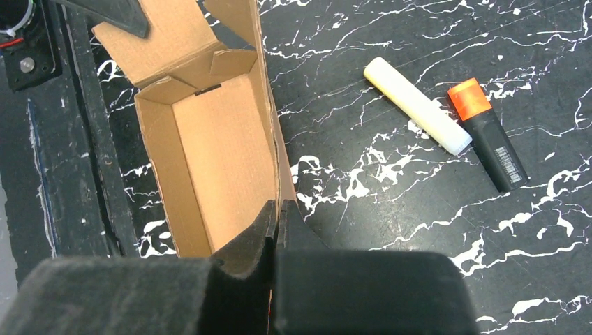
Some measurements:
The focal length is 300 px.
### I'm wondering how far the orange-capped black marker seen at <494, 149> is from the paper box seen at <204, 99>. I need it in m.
Between the paper box seen at <204, 99> and the orange-capped black marker seen at <494, 149>, the distance is 0.278 m.

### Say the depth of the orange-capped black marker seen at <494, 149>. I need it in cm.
The range from the camera to the orange-capped black marker seen at <494, 149> is 26.5 cm.

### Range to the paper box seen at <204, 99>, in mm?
The z-distance from the camera to the paper box seen at <204, 99> is 308 mm.

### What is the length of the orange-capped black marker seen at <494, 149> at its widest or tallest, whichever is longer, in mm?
The longest visible dimension of the orange-capped black marker seen at <494, 149> is 103 mm.

